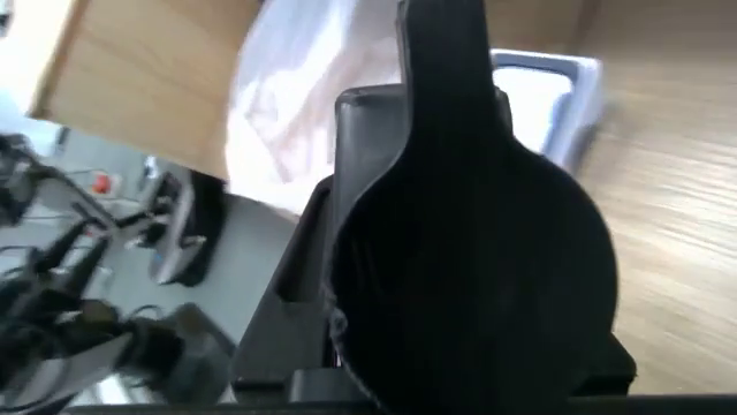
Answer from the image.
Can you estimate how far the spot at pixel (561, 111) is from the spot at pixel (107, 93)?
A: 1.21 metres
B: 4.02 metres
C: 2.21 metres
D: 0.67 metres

D

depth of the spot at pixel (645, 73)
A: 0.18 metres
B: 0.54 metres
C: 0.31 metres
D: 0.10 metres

C

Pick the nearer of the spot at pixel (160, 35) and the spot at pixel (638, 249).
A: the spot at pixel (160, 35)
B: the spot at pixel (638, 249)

B

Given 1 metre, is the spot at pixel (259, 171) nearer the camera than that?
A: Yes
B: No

A

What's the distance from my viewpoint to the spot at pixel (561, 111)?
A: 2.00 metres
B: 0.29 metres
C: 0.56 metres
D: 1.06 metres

B

